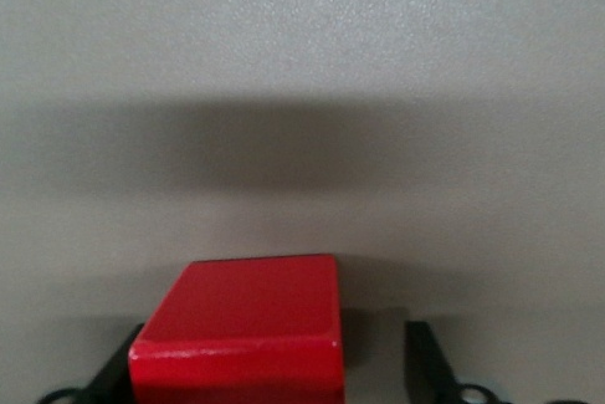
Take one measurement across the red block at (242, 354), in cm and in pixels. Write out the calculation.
Physical size ~ 4.6 cm
Opposite edges: (129, 359), (340, 351)
Size in the image = sqrt((340 - 129)**2 + (359 - 351)**2) = 211 px
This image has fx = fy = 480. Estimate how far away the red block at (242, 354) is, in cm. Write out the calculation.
Distance from the camera = focal length * physical size / size in the image = 480 * 4.6 / 211 = 10.5 cm
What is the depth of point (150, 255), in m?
0.146
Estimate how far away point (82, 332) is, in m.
0.151
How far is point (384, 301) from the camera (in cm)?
14.9
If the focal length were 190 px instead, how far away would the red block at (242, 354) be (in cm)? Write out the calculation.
Distance from the camera = focal length * physical size / size in the image = 190 * 4.6 / 211 = 4.1 cm
